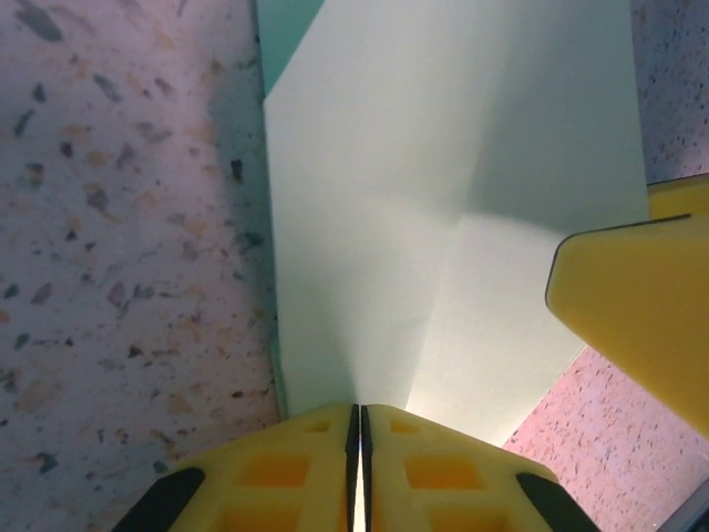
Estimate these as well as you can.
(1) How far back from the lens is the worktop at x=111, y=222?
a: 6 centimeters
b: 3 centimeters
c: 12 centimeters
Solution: a
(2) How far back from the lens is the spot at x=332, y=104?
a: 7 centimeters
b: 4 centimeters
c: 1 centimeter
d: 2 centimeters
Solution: a
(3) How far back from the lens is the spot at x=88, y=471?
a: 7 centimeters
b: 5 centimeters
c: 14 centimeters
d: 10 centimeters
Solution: a
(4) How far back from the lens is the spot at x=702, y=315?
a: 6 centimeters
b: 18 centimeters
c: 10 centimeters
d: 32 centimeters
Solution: a
